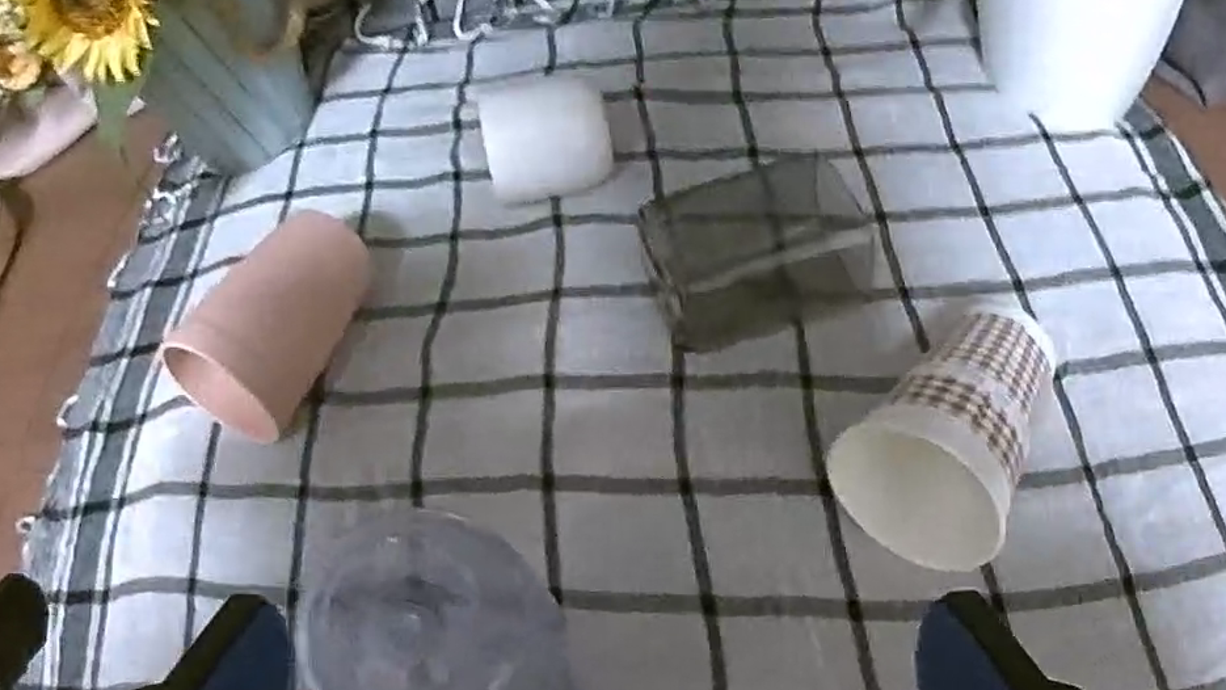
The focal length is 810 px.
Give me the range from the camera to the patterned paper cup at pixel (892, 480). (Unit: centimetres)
29 cm

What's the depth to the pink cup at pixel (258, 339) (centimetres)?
34 cm

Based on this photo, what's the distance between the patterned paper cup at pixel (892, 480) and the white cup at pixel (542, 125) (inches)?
9 in

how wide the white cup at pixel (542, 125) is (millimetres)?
64 mm

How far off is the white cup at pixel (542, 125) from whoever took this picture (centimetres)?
39 cm

